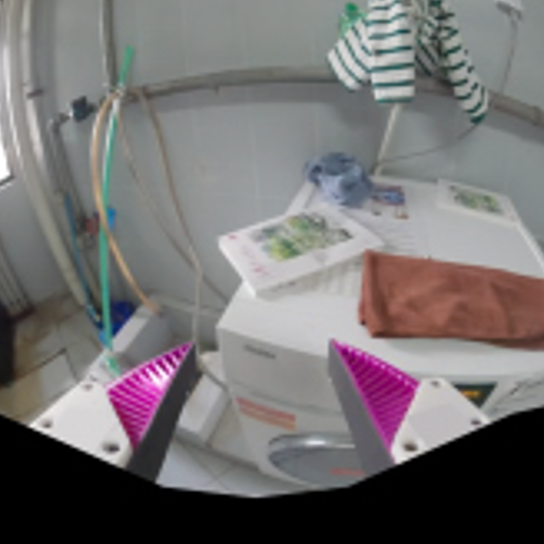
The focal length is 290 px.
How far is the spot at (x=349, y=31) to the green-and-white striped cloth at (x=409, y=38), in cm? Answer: Roughly 19.8 centimetres.
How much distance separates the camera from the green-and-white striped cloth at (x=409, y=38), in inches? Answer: Approximately 14.0 inches.
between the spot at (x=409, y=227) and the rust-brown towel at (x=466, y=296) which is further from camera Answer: The spot at (x=409, y=227) is more distant.
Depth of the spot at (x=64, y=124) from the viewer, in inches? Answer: Roughly 40.4 inches.
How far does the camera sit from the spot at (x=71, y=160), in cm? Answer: About 115.1 centimetres.
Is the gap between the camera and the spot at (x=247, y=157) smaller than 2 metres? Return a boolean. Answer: true
